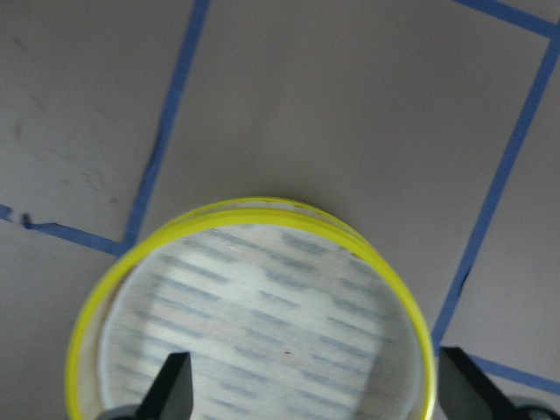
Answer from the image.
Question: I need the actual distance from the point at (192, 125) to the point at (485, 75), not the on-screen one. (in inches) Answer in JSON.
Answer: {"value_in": 8.0}

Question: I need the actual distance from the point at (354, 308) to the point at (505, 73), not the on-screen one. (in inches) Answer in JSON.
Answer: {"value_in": 7.5}

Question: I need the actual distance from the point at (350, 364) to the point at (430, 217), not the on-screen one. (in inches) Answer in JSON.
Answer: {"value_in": 4.6}

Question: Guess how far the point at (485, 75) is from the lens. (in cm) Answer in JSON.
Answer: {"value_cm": 27.5}

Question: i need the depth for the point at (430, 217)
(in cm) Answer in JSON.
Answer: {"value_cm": 28.9}

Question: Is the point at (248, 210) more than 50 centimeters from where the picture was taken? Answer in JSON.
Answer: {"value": false}

